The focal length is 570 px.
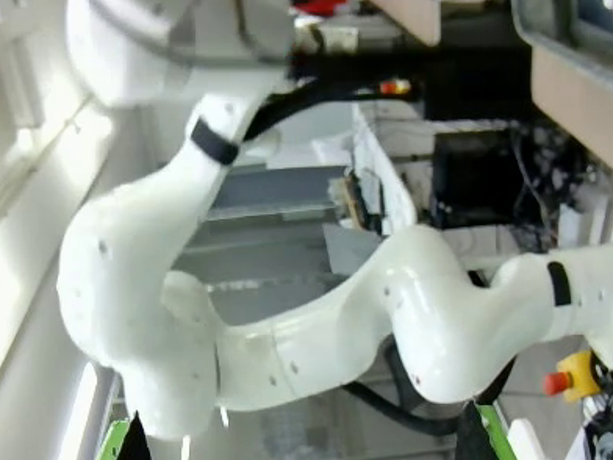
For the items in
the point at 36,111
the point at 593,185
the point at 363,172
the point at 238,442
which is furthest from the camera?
the point at 238,442

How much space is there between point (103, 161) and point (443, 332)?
394.5 cm

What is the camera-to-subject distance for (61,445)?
2.786 meters

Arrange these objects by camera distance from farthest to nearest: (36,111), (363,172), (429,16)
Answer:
(36,111), (363,172), (429,16)

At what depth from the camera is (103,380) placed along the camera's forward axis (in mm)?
3354

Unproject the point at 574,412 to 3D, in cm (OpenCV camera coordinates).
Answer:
(114.4, 73.8, 215.4)

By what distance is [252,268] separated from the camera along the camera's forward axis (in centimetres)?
447.9

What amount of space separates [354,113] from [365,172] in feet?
0.911

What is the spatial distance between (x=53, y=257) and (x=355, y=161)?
70.98 inches

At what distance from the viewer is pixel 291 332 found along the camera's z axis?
621 mm

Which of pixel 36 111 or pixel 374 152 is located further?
pixel 36 111

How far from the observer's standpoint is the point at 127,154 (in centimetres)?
491.1

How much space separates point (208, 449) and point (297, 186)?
8.582 feet

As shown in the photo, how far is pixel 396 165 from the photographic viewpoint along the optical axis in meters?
2.762

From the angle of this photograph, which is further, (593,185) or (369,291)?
(593,185)

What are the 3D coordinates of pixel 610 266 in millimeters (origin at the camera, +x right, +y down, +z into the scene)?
(387, 40, 658)

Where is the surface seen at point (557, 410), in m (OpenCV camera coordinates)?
(1.115, 0.765, 2.269)

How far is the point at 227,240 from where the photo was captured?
4.843 meters

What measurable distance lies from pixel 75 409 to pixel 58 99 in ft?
6.324

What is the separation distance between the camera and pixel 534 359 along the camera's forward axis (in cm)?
259.1

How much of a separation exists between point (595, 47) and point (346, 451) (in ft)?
9.549

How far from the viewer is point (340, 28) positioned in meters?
1.981

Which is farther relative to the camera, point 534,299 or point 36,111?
point 36,111
